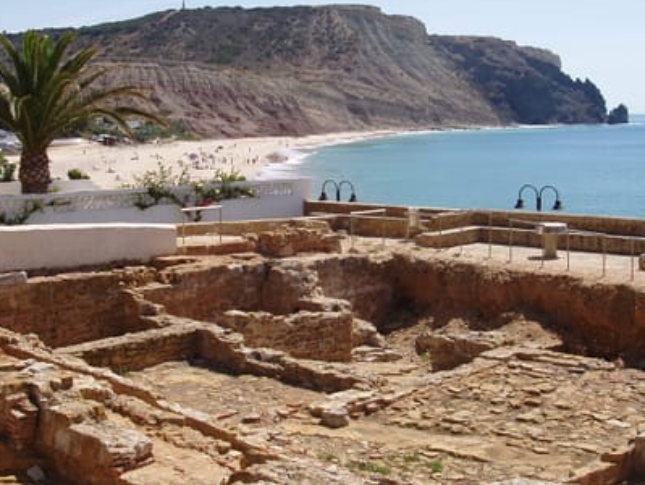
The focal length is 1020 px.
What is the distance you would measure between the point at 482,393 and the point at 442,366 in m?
3.12

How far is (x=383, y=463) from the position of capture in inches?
437

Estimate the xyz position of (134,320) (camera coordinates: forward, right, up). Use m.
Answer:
(17.16, -3.17, -1.33)

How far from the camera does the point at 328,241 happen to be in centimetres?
2195

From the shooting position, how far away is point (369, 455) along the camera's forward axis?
447 inches

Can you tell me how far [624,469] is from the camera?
11023 mm

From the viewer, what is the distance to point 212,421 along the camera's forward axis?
421 inches

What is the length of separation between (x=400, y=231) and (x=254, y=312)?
773cm

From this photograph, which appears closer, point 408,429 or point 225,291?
point 408,429

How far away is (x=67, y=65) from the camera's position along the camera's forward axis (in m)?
23.6

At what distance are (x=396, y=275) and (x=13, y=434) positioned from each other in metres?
12.7

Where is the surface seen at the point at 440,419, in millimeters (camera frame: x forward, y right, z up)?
(12812, 1473, -2212)

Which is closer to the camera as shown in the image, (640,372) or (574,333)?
(640,372)

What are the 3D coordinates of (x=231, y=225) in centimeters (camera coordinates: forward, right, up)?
(2312, -206, 39)

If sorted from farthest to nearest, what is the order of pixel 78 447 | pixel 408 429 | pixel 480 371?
pixel 480 371 > pixel 408 429 > pixel 78 447

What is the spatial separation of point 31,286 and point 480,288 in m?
8.75

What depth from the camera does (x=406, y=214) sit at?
26.0 meters

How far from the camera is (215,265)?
62.2 ft

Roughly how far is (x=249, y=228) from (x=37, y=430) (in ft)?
44.2

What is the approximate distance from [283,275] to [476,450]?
848cm

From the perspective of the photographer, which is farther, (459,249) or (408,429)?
(459,249)

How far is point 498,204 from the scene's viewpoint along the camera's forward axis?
68529mm

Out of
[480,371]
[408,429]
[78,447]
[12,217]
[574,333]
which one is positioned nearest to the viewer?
[78,447]
